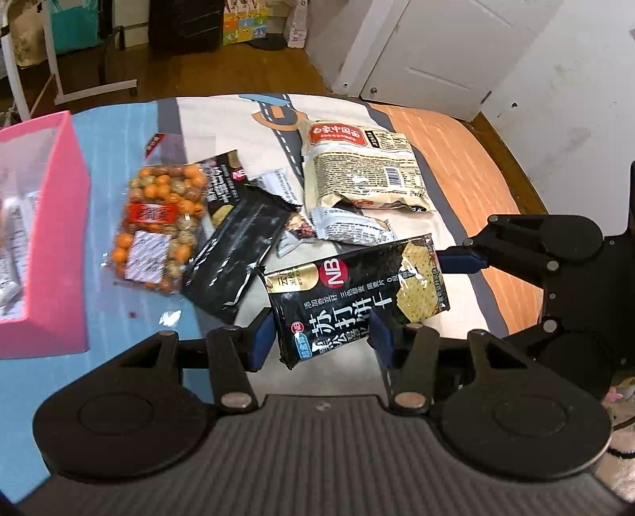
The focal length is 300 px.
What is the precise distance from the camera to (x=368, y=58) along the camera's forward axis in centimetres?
112.8

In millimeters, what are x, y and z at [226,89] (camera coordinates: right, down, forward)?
(-408, -664, 1090)

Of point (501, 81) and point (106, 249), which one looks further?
point (501, 81)

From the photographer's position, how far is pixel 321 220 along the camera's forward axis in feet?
1.014

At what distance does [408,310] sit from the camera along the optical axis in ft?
0.579

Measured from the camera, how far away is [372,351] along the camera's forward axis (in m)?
0.275

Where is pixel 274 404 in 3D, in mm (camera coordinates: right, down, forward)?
(-10, 35, 58)

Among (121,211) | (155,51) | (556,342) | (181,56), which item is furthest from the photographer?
(181,56)

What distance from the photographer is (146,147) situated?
289 millimetres

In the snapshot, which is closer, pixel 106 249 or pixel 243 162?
pixel 106 249

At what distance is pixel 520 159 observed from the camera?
1.418 metres

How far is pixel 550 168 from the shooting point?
1246 millimetres

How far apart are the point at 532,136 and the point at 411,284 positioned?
1.730 meters

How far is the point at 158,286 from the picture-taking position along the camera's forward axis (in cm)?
23.9

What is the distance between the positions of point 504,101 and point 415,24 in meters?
0.821

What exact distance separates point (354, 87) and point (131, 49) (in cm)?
120.7

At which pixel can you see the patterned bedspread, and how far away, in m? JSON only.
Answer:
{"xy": [456, 143], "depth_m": 0.515}

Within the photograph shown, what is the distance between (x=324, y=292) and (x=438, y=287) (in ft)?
0.268
